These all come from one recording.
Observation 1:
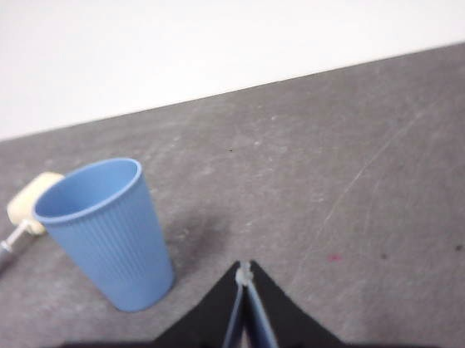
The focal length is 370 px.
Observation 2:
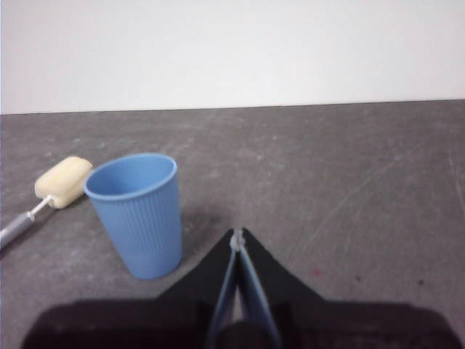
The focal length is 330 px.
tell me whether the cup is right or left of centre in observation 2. Left.
